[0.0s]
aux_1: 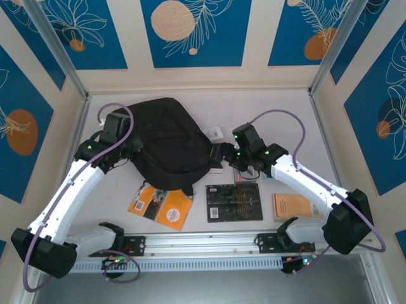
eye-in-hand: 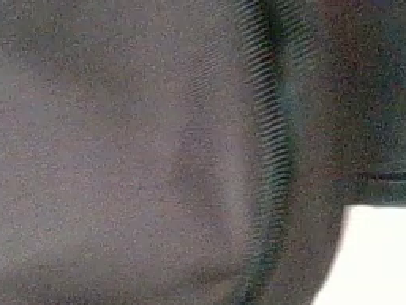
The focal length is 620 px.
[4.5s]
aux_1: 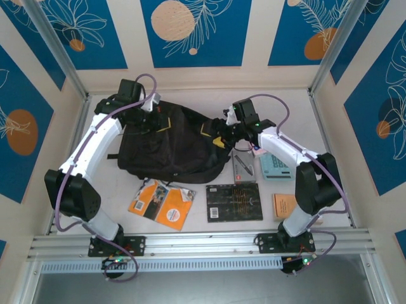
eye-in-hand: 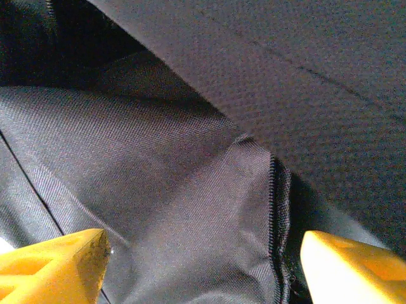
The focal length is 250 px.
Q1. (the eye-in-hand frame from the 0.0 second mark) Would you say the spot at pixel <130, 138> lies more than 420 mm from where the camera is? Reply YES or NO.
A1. NO

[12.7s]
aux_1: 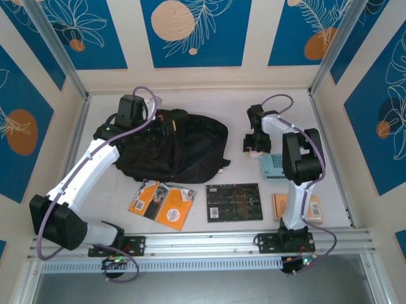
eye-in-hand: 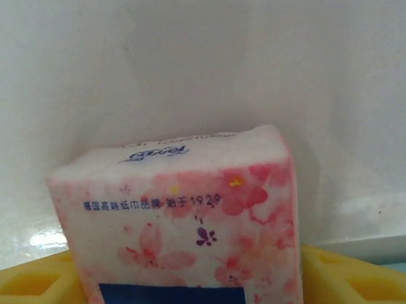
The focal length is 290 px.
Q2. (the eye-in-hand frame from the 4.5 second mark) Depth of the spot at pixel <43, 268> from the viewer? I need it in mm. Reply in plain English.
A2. Depth: 64 mm.

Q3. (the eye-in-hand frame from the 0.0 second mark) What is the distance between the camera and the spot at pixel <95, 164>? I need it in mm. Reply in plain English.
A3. The depth is 234 mm.

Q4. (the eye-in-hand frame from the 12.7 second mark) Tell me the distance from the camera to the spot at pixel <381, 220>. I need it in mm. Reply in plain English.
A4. That's 96 mm.

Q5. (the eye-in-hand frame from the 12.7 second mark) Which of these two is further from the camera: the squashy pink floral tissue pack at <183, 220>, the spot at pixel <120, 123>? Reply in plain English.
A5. The spot at pixel <120, 123> is the more distant one.

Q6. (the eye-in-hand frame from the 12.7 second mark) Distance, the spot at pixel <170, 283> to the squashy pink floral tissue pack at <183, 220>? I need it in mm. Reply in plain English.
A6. I get 16 mm.

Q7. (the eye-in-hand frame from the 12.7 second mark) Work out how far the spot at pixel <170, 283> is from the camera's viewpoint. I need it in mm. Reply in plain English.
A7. The camera is 60 mm from the spot at pixel <170, 283>.

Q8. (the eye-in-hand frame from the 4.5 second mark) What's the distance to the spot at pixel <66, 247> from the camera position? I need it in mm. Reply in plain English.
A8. I'd estimate 74 mm.

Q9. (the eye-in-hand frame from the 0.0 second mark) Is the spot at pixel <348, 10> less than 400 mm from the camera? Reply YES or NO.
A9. YES

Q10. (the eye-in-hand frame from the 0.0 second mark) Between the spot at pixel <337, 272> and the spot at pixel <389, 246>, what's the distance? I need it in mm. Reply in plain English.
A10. Approximately 23 mm.

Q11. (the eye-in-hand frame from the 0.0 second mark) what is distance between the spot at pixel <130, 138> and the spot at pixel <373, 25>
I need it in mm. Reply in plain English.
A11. 94 mm

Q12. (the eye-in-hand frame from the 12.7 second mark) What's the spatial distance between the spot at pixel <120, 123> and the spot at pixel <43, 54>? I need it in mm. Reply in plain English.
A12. Estimated: 26 mm.

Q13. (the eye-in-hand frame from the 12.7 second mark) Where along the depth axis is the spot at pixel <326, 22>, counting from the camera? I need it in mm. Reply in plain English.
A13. Looks like 73 mm.

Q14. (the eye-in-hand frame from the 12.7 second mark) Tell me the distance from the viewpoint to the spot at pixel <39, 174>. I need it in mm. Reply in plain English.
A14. Roughly 84 mm.

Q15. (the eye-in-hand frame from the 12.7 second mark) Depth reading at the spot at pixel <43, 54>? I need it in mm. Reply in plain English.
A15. About 73 mm.

